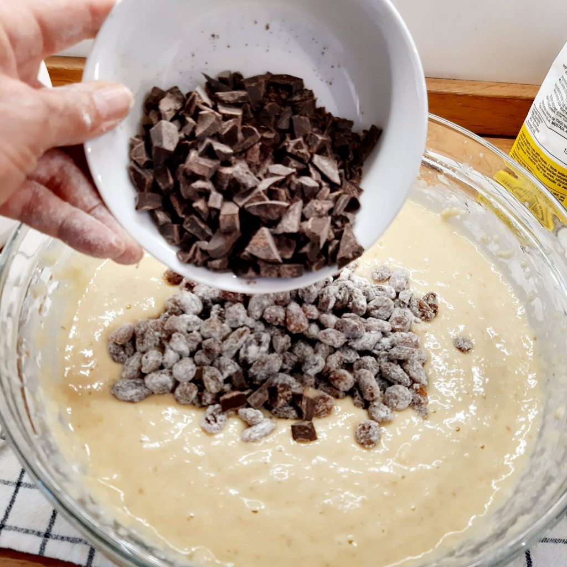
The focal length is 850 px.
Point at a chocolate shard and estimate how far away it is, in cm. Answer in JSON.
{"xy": [267, 210], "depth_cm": 31.1}
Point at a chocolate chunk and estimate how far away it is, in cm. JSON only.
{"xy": [348, 247], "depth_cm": 31.5}
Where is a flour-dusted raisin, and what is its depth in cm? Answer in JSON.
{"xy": [130, 390], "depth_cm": 34.9}
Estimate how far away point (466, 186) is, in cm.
43.3
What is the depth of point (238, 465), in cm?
33.7
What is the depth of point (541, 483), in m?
0.338
